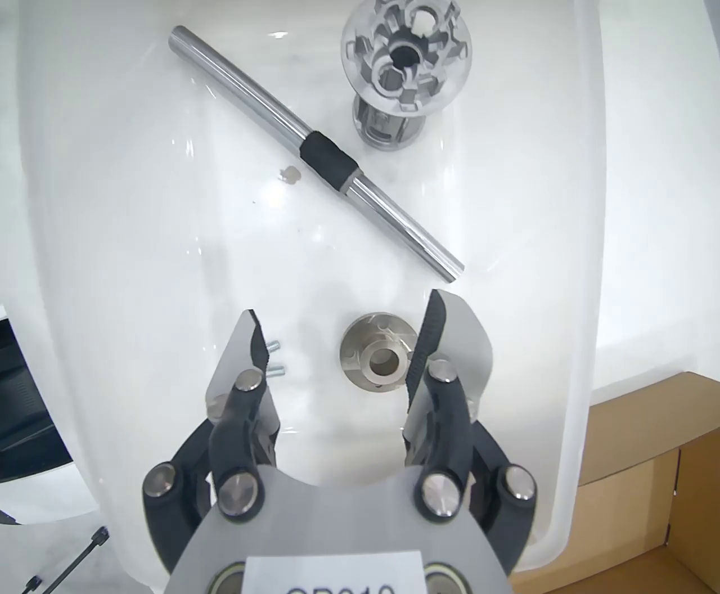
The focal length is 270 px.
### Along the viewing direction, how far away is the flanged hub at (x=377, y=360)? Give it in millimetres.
About 192mm from the camera.

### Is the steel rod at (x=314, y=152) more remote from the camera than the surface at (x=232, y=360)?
yep

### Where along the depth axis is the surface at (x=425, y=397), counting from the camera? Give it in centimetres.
Looks like 8.1cm.

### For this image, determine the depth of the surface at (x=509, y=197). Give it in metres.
I'd estimate 0.179m.

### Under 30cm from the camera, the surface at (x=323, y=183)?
yep

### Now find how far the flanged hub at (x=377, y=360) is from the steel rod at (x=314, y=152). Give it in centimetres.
About 14.2cm, straight-line.

